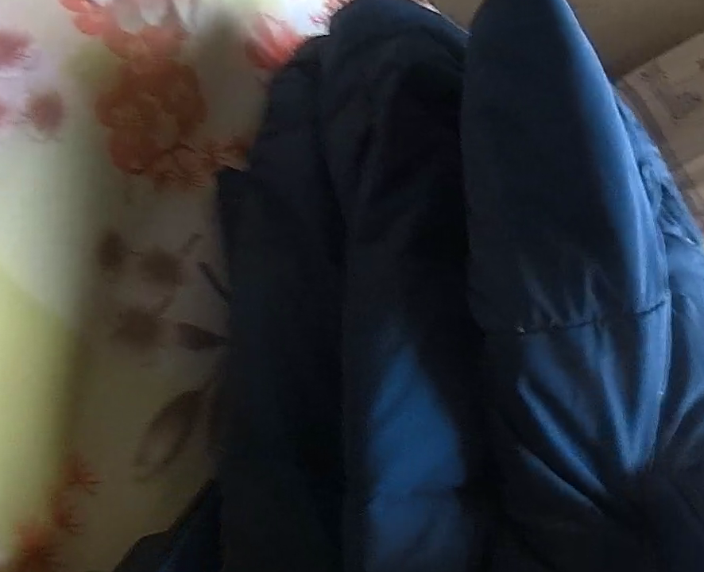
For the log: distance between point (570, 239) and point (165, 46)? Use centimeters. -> Roughly 15.6 centimeters.
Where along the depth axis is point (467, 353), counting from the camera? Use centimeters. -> Roughly 8.8 centimeters.
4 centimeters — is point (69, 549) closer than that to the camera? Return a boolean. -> False
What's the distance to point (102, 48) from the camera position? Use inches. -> Roughly 5.1 inches.
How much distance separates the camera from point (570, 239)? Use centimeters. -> Roughly 7.8 centimeters.
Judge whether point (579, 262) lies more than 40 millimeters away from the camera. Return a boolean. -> True
